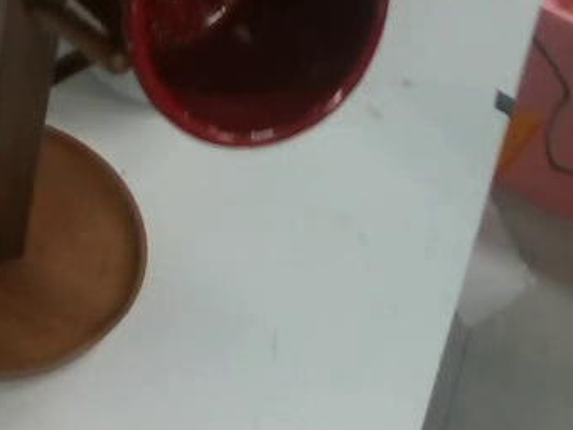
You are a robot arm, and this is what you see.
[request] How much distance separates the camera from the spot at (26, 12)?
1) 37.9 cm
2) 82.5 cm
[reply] 1) 37.9 cm
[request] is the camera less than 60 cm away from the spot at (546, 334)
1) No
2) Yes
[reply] 1) No
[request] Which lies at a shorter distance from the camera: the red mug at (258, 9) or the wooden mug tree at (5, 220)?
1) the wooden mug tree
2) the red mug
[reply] 2) the red mug
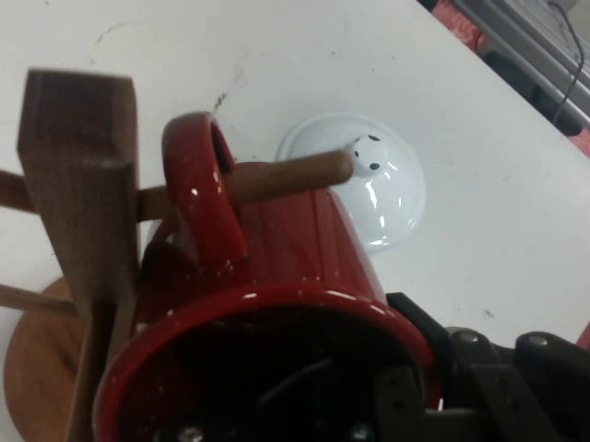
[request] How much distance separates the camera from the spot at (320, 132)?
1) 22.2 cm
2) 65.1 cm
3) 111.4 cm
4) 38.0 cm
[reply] 4) 38.0 cm
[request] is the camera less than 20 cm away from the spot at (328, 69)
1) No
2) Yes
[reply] 1) No
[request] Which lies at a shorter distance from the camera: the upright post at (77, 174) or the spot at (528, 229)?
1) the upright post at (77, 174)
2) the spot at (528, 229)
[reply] 1) the upright post at (77, 174)
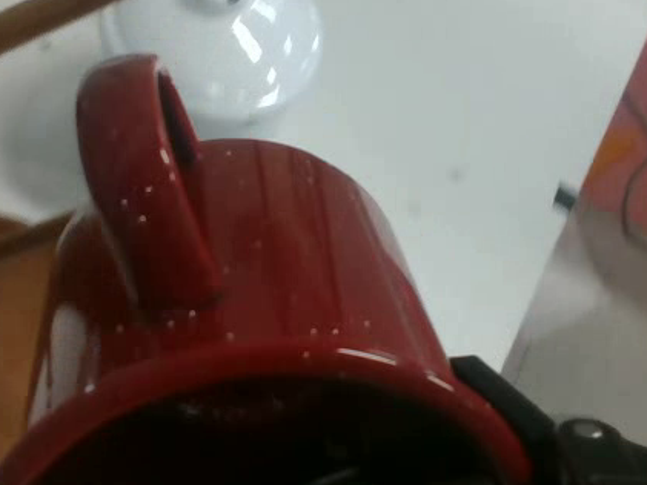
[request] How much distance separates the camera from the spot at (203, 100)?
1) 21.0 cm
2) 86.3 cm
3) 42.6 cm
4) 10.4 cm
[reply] 3) 42.6 cm
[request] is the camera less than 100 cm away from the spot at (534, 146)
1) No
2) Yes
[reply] 2) Yes
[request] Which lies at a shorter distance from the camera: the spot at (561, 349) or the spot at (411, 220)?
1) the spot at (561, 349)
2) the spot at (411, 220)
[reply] 2) the spot at (411, 220)
